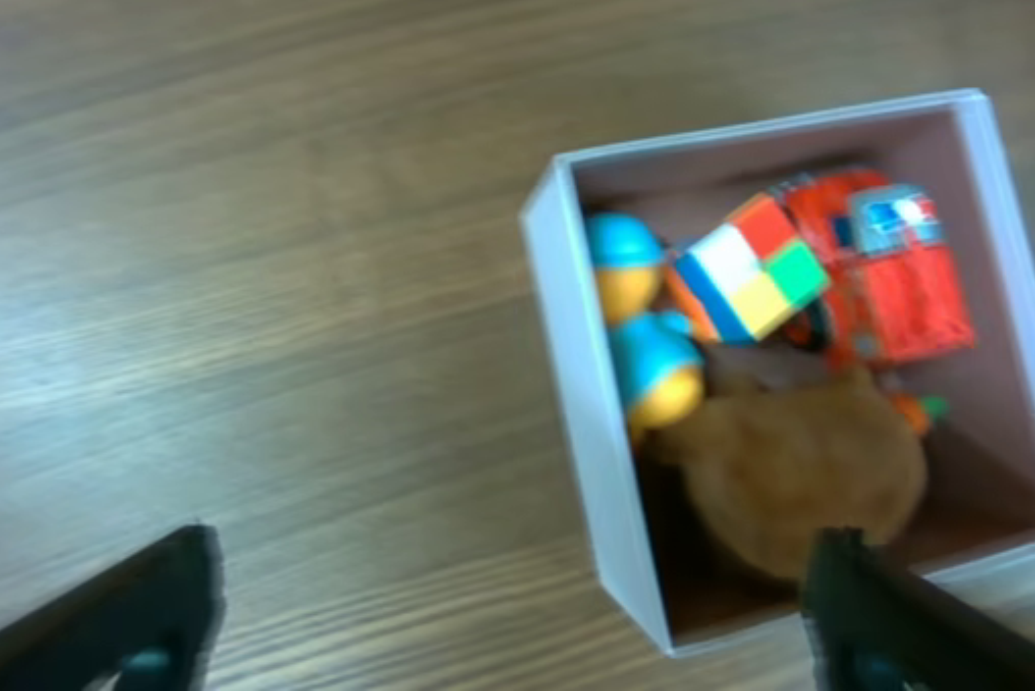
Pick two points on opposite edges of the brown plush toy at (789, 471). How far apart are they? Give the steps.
Physical size ≈ 9.7 cm
Edges: (705, 526), (891, 405)
Size in pixels = sqrt((891 - 705)^2 + (526 - 405)^2) = 222 px
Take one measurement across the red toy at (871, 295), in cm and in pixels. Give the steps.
Physical size ≈ 9.1 cm
Edges: (846, 172), (886, 366)
Size in pixels = sqrt((886 - 846)^2 + (366 - 172)^2) = 198 px
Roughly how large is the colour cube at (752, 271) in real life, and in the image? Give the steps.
Physical size ≈ 6.2 cm
Edges: (690, 319), (799, 236)
Size in pixels = sqrt((799 - 690)^2 + (319 - 236)^2) = 137 px
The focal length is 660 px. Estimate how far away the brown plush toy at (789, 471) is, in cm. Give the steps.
Distance = focal length * physical size / size in pixels = 660 * 9.7 / 222 = 28.8 cm
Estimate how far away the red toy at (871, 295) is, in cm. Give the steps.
Distance = focal length * physical size / size in pixels = 660 * 9.1 / 198 = 30.3 cm
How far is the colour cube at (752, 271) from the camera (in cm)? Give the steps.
Distance = focal length * physical size / size in pixels = 660 * 6.2 / 137 = 29.9 cm
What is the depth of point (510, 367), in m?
0.33
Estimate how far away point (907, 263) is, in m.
0.29
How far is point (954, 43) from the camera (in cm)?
38.4
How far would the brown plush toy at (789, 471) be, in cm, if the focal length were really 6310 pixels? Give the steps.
Distance = focal length * physical size / size in pixels = 6310 * 9.7 / 222 = 275.7 cm
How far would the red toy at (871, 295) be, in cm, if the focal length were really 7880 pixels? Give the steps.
Distance = focal length * physical size / size in pixels = 7880 * 9.1 / 198 = 362.2 cm
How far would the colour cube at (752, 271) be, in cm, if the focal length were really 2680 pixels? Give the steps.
Distance = focal length * physical size / size in pixels = 2680 * 6.2 / 137 = 121.3 cm
